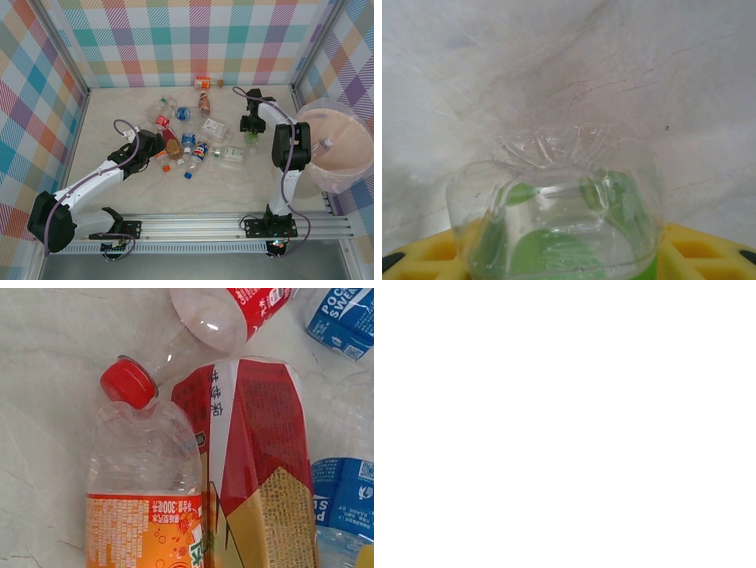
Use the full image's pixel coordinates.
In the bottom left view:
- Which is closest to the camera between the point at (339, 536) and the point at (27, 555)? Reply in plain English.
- The point at (27, 555), by the look of it.
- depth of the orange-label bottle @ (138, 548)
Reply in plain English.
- Somewhere near 176 mm.
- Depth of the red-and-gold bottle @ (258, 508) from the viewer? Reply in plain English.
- I'd estimate 194 mm.
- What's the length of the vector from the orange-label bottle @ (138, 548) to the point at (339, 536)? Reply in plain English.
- Approximately 124 mm.
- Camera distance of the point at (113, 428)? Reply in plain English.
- Approximately 185 mm.
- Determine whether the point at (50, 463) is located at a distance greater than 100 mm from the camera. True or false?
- true
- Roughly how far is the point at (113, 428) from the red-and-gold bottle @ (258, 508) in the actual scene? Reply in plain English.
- About 80 mm apart.
